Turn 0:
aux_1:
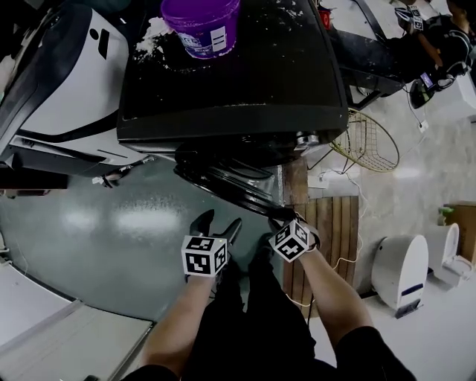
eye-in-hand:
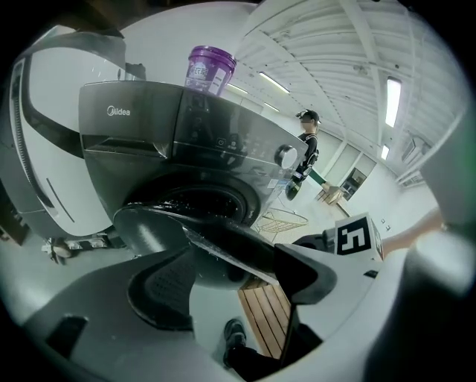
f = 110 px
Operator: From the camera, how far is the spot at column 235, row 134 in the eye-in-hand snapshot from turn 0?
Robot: 20.5 centimetres
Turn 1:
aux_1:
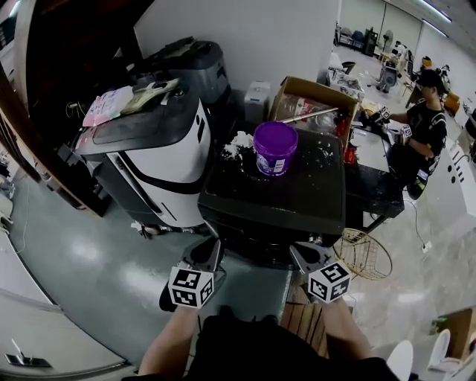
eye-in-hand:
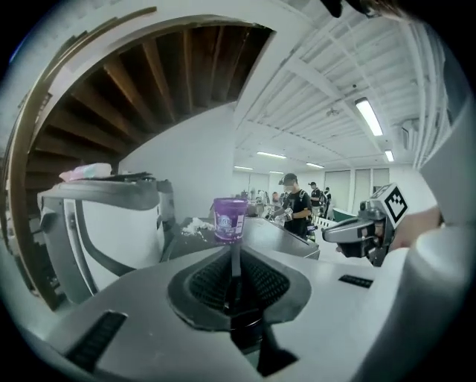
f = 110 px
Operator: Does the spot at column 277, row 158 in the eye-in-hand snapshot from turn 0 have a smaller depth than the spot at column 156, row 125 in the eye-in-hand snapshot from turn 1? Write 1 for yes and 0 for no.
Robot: 1
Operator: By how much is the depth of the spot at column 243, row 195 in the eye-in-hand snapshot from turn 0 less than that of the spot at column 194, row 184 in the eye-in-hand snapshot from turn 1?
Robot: 118.2 centimetres
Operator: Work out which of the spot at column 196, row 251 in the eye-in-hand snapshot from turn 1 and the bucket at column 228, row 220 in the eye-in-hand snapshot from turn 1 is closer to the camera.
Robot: The spot at column 196, row 251 in the eye-in-hand snapshot from turn 1
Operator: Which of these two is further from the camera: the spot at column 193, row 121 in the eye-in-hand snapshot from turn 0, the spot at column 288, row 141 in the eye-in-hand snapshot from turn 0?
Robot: The spot at column 288, row 141 in the eye-in-hand snapshot from turn 0
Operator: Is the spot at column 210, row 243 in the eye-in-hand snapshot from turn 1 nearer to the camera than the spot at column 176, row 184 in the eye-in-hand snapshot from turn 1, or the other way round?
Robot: The spot at column 210, row 243 in the eye-in-hand snapshot from turn 1
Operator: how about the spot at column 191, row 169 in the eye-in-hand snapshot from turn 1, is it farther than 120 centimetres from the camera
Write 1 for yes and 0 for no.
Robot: 1
